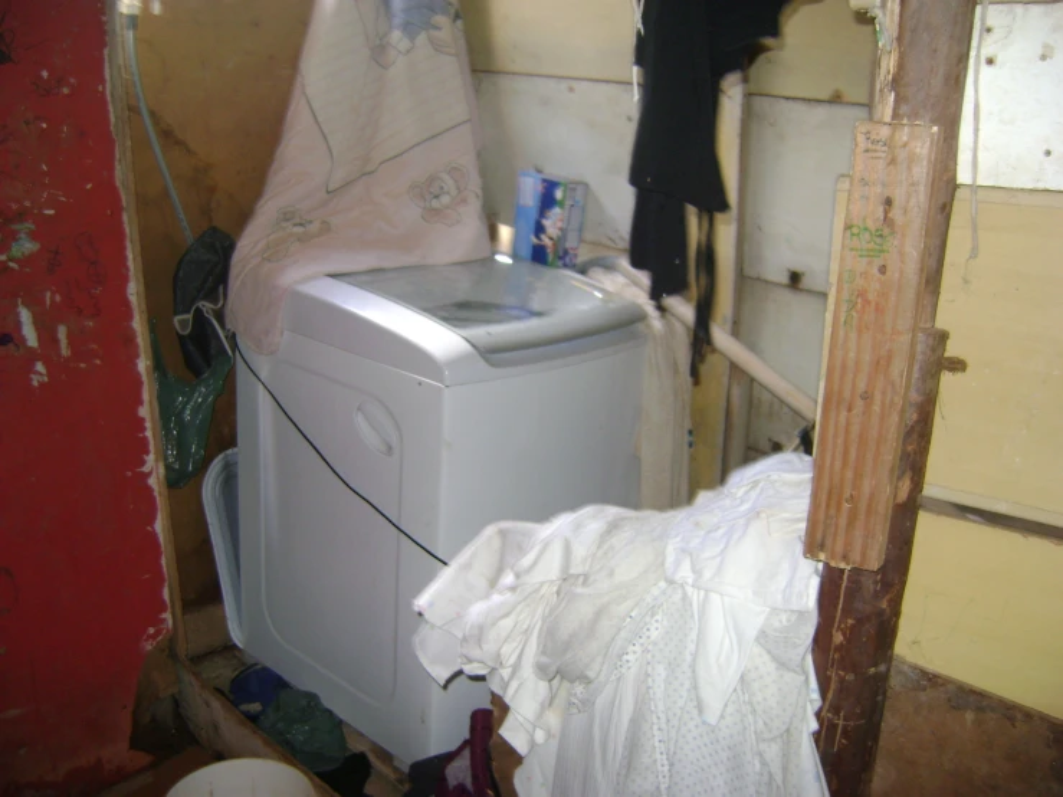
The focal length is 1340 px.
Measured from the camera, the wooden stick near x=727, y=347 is 257 cm away.
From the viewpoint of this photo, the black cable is 250 cm away.
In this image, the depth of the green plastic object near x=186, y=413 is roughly 274 cm.
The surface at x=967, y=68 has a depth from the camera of 155 cm.
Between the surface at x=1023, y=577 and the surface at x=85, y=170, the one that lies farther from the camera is the surface at x=85, y=170.
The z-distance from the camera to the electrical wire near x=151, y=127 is 266 cm.
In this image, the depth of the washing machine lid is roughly 250 cm.
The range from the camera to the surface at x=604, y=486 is 259 cm.
